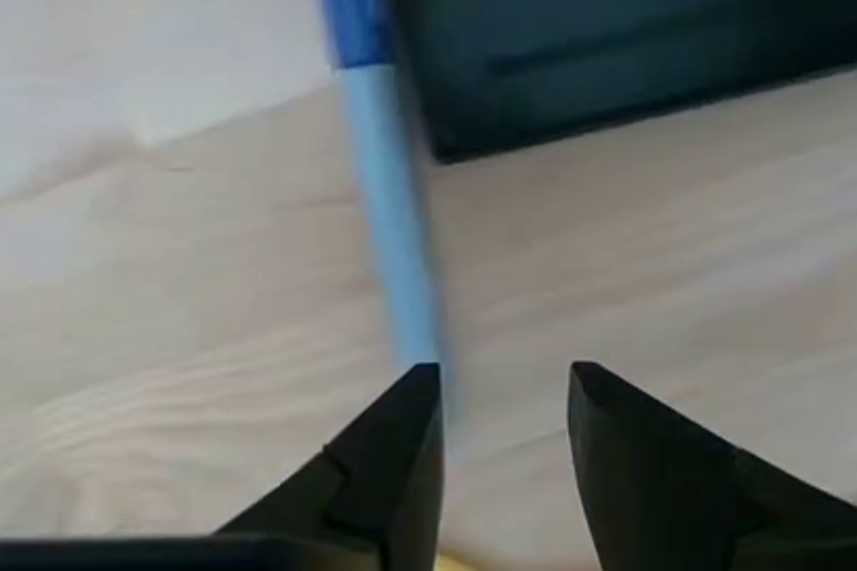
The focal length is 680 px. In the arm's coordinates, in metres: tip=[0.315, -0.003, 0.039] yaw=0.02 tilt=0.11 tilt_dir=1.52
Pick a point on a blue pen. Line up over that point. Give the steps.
Blue pen: at (380, 154)
Spot straight below the gripper: (481, 300)
Error right in the picture ~ -0.022 m
Error up in the picture ~ 0.033 m
Picture right, in the arm's axes = (cos(yaw), sin(yaw)) = (cos(0.02), sin(0.02)) = (1.000, 0.020)
Picture up, in the arm's axes = (-sin(yaw), cos(yaw)) = (-0.020, 1.000)
Move = error right * picture right + error up * picture up = -0.022 * (1.000, 0.020) + 0.033 * (-0.020, 1.000) = (-0.023, 0.033) m
New position = tip + move = (0.315, -0.003) + (-0.023, 0.033) = (0.292, 0.030) m
Length of the move = sqrt((-0.023)**2 + 0.033**2) = 0.040 m
Lined up already (within 0.02 m)? 0.040 >= 0.02, so no
